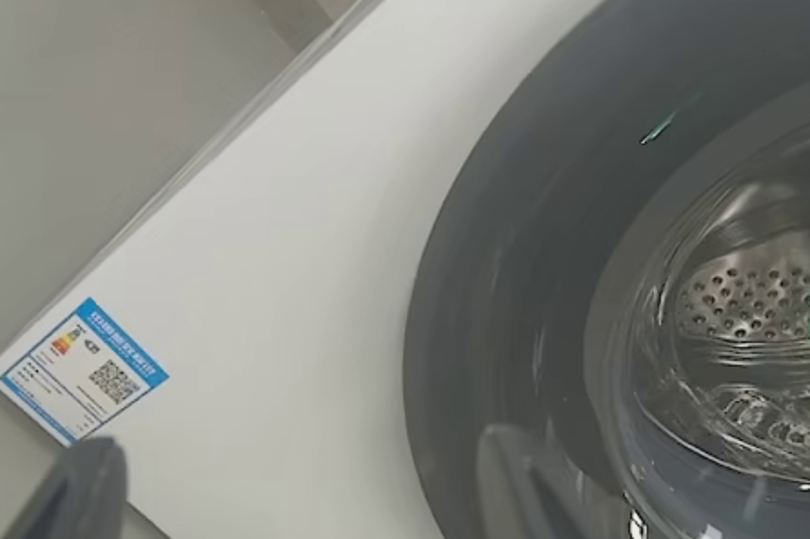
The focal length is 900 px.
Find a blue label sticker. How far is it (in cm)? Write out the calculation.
Location: (82, 376)
Edge pixels: (45, 334), (115, 412)
Span in pixels = sqrt((115 - 45)**2 + (412 - 334)**2) = 105 px
Physical span ~ 6.2 cm
Depth = focal length * physical span / span in pixels = 900 * 6.2 / 105 = 53.1 cm
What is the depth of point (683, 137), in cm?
36.2
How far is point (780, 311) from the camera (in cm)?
45.2
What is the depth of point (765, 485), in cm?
49.7
